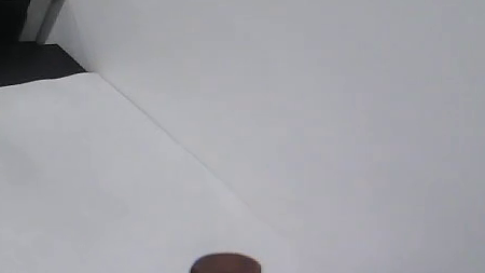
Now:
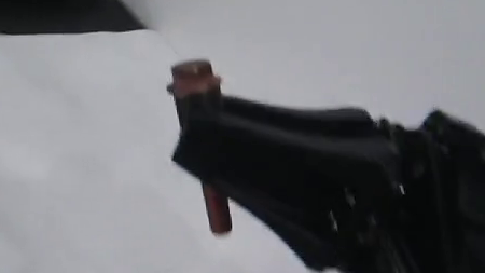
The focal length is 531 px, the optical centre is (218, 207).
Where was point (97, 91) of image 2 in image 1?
[39, 139]
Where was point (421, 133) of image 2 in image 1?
moved
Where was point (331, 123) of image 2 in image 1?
moved
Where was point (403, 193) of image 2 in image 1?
moved
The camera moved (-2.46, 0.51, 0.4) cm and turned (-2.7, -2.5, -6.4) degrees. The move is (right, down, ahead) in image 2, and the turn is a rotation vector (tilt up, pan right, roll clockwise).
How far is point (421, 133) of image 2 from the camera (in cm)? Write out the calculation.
Same point in image 1: it moved, so can't triangulate
Depth by eye ≈ 21.0 cm
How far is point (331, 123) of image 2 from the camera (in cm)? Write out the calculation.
Same point in image 1: it moved, so can't triangulate
Depth by eye ≈ 21.6 cm
